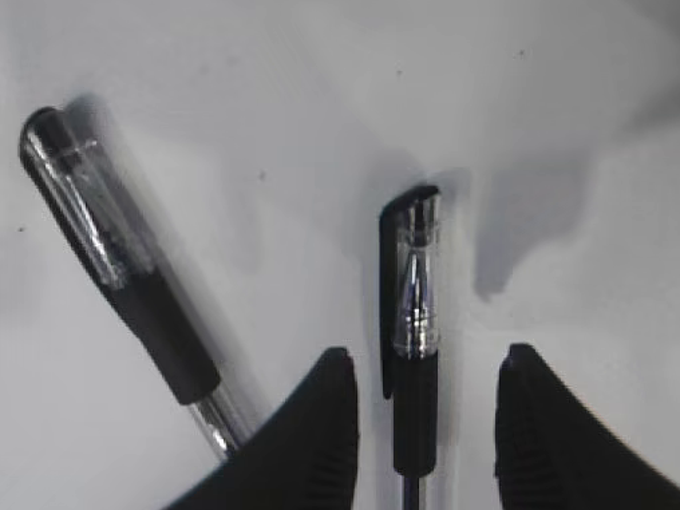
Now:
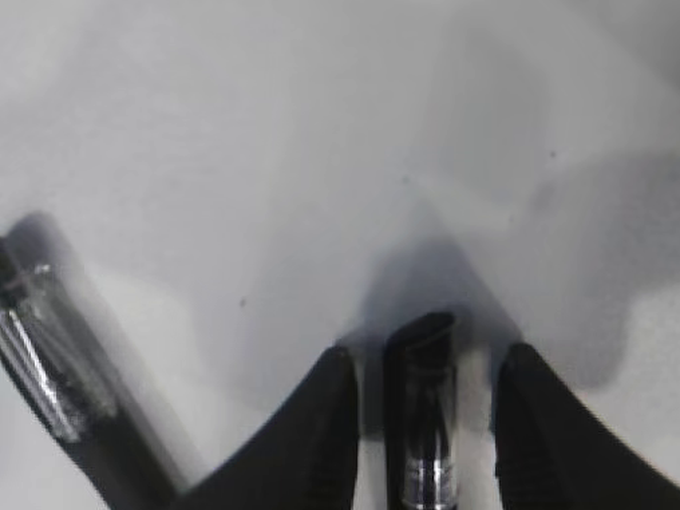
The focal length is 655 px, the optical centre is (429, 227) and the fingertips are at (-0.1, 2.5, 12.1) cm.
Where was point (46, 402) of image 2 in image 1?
[94, 252]
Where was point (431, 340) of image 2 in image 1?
[419, 205]
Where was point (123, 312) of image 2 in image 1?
[159, 184]
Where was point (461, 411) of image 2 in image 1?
[443, 260]
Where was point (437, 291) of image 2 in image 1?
[423, 163]
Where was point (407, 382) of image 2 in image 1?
[398, 241]
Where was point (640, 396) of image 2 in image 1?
[593, 248]
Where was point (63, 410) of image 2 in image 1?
[110, 261]
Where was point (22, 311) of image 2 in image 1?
[76, 176]
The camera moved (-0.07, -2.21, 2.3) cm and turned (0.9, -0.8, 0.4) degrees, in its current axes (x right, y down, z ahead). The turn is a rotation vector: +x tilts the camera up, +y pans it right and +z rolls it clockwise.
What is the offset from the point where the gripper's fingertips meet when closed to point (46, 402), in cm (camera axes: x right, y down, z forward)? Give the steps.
Same point in image 1: (94, 252)
Lens distortion: small
Without the rotation = (94, 252) rotated by (-0.9, 0.8, -0.4) degrees = (105, 264)
Parallax in y = 264 - 402 = -138 px
Pixels from centre = 264 - 227 = 37 px
Depth = (focal length * move down - pixels from centre * move ahead) / parallax = (655 * (-2.21) - 37 * 2.3) / (-138) = (-1447.55 - 85.1) / (-138) = -1532.65 / (-138) = 11.1 cm
Right of the camera = (x - centre x) * depth / focal length = (46 - 429) * 11.1 / 655 = -6.5 cm
Down from the camera = (y - centre y) * depth / focal length = (402 - 227) * 11.1 / 655 = 3.0 cm
From the fingertips = (right, down, depth) - fingertips = (-6.5, 3.0, 11.1) - (-0.1, 2.5, 12.1) = (-6.4, 0.5, -1.0) cm
Between the fingers? no
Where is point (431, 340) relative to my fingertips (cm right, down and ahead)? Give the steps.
Same point in image 1: (419, 205)
Lens distortion: small
Without the rotation = (419, 205) rotated by (-0.9, 0.8, -0.4) degrees = (428, 215)
Parallax in y = 215 - 340 = -125 px
Pixels from centre = 215 - 227 = -12 px
Depth = (focal length * move down - pixels from centre * move ahead) / parallax = (655 * (-2.21) - (-12) * 2.3) / (-125) = (-1447.55 - (-27.6)) / (-125) = -1419.95 / (-125) = 11.4 cm
Right of the camera = (x - centre x) * depth / focal length = (431 - 429) * 11.4 / 655 = 0.0 cm
Down from the camera = (y - centre y) * depth / focal length = (340 - 227) * 11.4 / 655 = 2.0 cm
From the fingertips = (right, down, depth) - fingertips = (0.0, 2.0, 11.4) - (-0.1, 2.5, 12.1) = (0.1, -0.5, -0.7) cm
Between the fingers? yes
